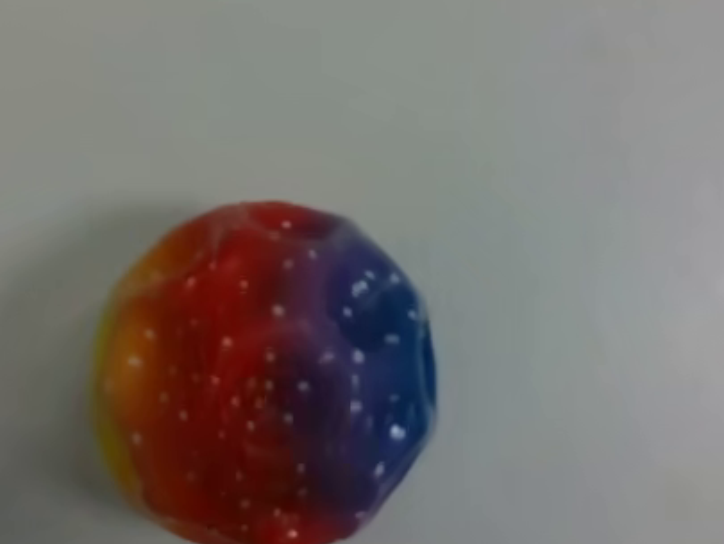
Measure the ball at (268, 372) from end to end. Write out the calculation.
True span ≈ 5.8 cm
Edges: (150, 511), (376, 247)
Span in the image = √((376 − 150)² + (511 − 247)²) = 348 px
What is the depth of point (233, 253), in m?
0.175
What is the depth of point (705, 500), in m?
0.241
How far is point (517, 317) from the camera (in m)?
0.237
